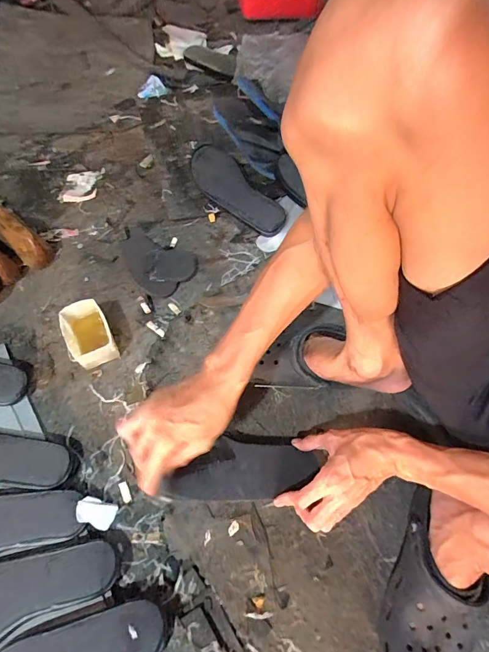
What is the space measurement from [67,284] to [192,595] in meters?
0.552

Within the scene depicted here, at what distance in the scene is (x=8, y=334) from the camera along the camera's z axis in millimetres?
655

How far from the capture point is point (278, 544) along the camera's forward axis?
497mm

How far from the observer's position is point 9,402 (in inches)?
22.58

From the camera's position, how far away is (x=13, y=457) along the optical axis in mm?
528

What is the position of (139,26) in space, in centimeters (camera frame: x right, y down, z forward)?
(-29.6, -84.7, 107.5)

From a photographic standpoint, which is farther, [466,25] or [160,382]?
[160,382]

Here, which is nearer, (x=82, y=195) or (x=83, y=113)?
(x=82, y=195)

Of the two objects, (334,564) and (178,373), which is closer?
(334,564)

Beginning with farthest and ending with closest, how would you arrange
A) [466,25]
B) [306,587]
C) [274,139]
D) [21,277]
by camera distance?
[274,139] > [21,277] > [306,587] > [466,25]

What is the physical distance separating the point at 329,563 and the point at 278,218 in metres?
0.597

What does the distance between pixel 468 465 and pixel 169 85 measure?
104.3 centimetres

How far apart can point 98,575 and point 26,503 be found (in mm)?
136

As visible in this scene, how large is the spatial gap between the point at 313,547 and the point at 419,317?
0.357 metres

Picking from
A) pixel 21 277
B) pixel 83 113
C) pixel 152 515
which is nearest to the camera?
pixel 152 515

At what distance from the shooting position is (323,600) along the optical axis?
0.467 m

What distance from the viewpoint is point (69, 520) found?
0.489 m

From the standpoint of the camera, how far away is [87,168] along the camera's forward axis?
87.1 centimetres

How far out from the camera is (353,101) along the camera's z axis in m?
0.195

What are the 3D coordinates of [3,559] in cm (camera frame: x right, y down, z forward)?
(-30.7, 29.7, 47.2)

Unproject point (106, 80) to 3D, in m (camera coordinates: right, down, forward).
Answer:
(-0.365, -0.650, 1.005)

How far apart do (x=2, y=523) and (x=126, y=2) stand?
133.3cm

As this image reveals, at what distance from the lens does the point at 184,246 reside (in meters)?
0.754
